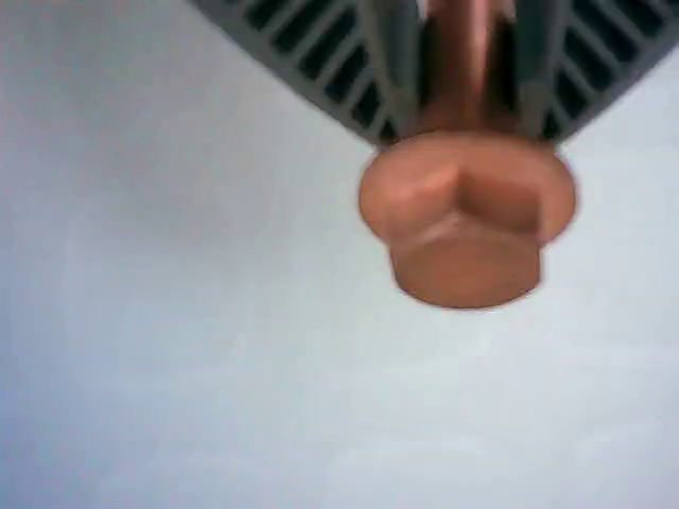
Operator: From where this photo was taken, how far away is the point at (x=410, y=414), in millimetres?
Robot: 314 millimetres
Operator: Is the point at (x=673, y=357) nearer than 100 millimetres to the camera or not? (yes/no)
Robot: no
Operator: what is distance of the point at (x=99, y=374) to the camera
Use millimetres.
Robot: 285 millimetres
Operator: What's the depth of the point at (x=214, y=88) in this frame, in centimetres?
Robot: 28.4 centimetres
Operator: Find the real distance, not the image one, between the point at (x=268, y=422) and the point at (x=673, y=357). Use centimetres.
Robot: 28.3 centimetres
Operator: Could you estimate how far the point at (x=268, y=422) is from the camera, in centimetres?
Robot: 30.1 centimetres
